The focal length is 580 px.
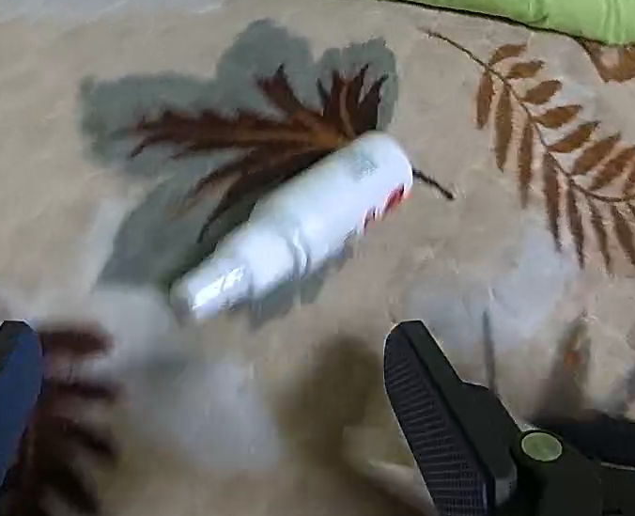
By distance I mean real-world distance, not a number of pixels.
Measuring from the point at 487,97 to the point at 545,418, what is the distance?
6.62 inches

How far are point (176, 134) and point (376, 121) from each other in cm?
9.2

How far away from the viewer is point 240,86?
0.24m

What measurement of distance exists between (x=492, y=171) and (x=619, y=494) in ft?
0.71

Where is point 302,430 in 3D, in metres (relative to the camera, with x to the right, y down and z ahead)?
(-0.003, 0.057, 0.185)

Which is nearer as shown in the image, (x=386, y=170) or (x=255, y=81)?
(x=386, y=170)

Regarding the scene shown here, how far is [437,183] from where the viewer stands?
253mm

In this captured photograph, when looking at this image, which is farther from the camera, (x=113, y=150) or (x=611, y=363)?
(x=611, y=363)

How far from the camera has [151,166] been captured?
0.682 feet

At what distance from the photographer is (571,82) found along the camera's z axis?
33.5 cm

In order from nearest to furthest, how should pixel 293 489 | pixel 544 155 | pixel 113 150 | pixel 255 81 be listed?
pixel 293 489 → pixel 113 150 → pixel 255 81 → pixel 544 155

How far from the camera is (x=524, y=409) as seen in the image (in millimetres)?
217

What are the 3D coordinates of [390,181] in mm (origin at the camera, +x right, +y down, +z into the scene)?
(27, -27, 210)

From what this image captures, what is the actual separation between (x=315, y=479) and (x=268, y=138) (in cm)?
13.4

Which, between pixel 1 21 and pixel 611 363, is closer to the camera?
pixel 1 21

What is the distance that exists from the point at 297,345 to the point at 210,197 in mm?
63

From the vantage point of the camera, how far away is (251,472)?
174 mm

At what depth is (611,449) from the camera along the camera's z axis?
19.2cm

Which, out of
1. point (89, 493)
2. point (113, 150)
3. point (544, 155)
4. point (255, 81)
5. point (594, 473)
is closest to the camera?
point (594, 473)

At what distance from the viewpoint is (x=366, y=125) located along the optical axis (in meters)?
0.25

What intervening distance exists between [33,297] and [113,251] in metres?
0.03

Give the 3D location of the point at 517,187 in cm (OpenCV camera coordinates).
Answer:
(9.9, -3.2, 27.2)

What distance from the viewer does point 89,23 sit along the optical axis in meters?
0.23
